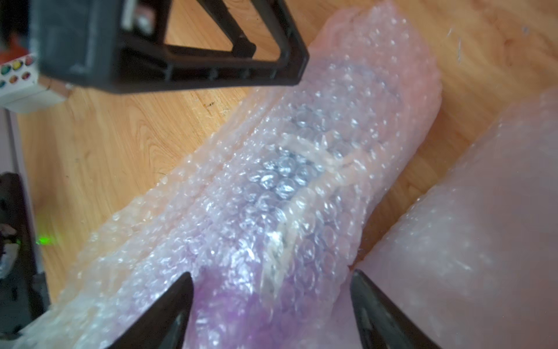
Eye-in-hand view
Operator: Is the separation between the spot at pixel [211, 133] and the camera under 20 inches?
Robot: Yes
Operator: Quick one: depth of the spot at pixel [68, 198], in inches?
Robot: It's 9.8 inches away.
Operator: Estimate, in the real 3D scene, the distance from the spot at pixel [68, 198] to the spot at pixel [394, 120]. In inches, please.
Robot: It comes to 14.4 inches.
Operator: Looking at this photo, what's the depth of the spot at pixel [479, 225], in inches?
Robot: I'd estimate 4.2 inches.
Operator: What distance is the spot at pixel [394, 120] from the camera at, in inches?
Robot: Approximately 4.7 inches.
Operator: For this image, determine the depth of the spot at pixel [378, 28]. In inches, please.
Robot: Its depth is about 5.2 inches.
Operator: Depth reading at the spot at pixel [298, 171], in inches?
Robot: Approximately 4.5 inches.
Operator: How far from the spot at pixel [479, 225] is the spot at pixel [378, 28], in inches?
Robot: The distance is about 5.0 inches.
